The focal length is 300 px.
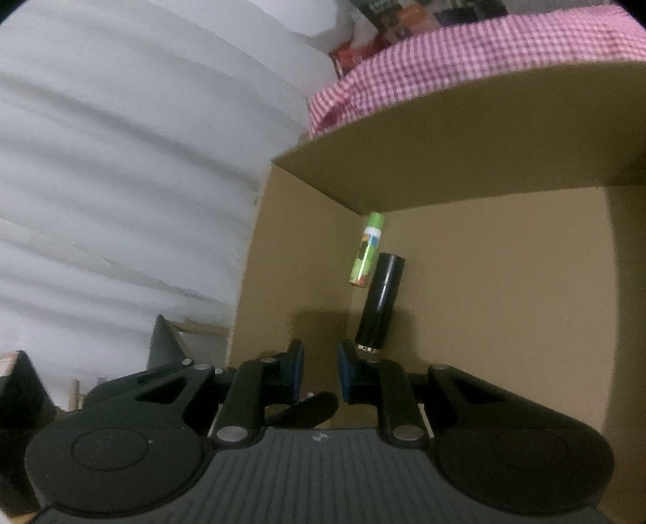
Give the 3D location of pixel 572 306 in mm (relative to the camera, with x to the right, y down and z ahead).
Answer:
(158, 20, 140)

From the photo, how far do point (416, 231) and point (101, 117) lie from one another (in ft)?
3.46

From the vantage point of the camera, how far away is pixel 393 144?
0.17 metres

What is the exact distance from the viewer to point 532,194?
173 mm

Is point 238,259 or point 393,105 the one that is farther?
point 238,259

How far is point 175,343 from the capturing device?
697 millimetres

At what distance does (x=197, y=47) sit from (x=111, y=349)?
1166 mm

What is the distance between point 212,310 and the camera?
105.8 centimetres

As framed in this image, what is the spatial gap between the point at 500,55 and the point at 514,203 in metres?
0.16

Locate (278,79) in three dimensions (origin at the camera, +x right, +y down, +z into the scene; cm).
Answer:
(-19.5, -88.6, 115.0)

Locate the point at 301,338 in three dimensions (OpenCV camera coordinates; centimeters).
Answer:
(-1.5, 4.8, 22.5)

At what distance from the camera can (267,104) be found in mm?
1072

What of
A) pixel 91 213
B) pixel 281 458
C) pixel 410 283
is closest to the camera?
pixel 281 458

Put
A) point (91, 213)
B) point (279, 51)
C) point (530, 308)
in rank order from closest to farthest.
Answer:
point (530, 308) → point (91, 213) → point (279, 51)

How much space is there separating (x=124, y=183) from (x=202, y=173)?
12.11 inches

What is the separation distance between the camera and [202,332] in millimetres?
912

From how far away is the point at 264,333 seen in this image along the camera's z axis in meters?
0.20

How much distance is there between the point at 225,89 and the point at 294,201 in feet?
3.41

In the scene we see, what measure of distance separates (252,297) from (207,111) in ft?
3.47

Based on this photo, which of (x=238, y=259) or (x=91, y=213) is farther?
(x=238, y=259)

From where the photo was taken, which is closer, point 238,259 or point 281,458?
point 281,458

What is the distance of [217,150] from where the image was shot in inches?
41.06

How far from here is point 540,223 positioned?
0.17m
